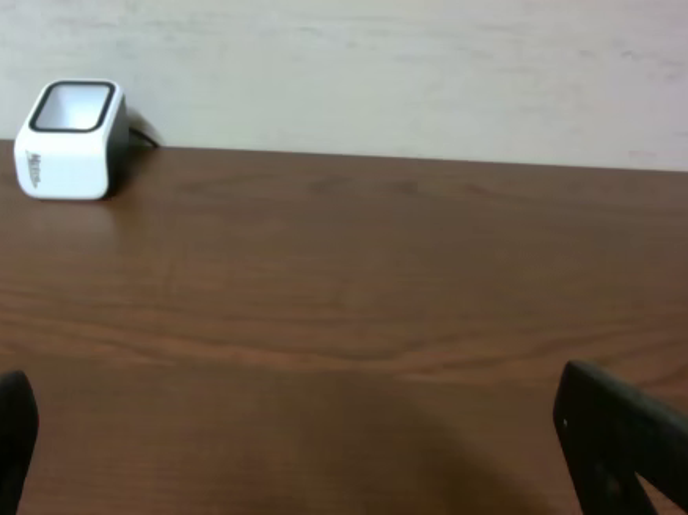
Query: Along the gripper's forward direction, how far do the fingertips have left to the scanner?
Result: about 38.9 cm
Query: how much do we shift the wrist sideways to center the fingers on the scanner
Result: 20.0 cm to the left
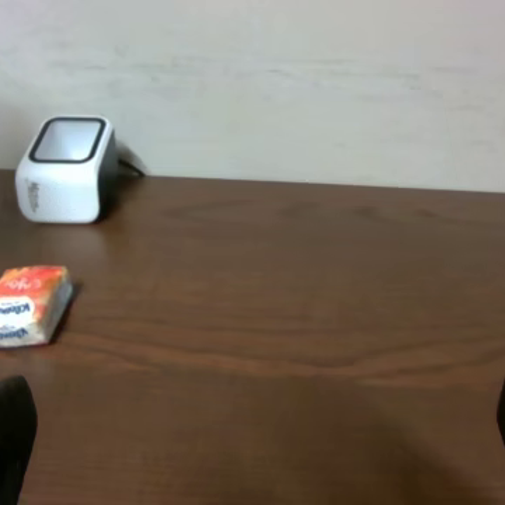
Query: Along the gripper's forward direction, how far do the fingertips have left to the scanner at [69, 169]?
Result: about 39.3 cm
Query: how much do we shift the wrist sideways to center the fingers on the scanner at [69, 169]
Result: 20.1 cm to the left
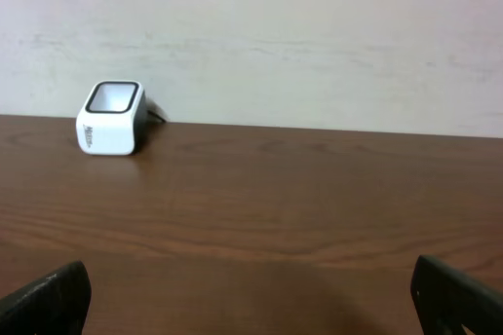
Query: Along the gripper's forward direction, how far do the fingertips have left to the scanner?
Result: about 39.4 cm
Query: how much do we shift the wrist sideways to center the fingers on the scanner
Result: 20.3 cm to the left
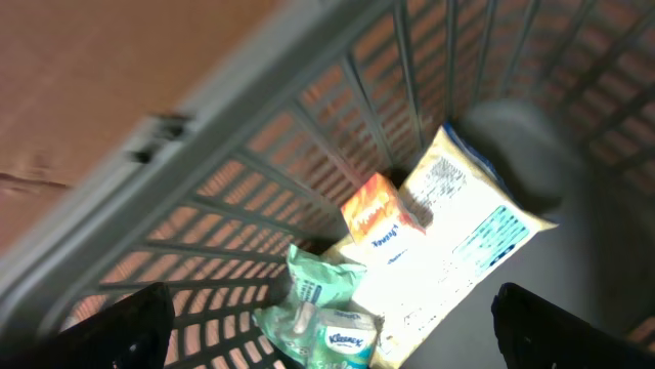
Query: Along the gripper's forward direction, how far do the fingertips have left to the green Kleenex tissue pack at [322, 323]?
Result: about 14.4 cm
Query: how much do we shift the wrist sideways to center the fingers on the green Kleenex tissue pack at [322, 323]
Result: 0.6 cm to the left
